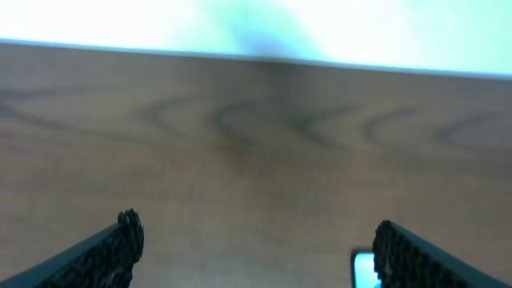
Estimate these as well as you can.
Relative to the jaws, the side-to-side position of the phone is eleven centimetres to the right.
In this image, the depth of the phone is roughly twenty-eight centimetres.
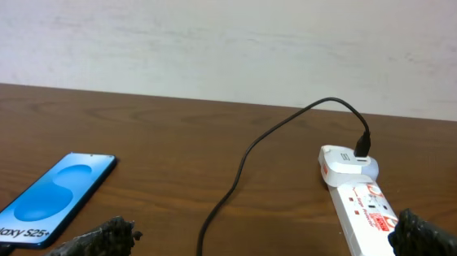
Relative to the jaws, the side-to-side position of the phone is twenty-four centimetres to the left.
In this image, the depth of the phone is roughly twenty-eight centimetres.
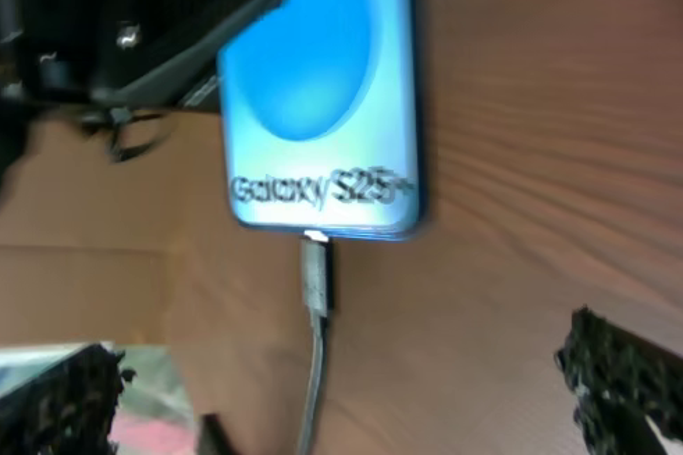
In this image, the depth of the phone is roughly twelve centimetres.
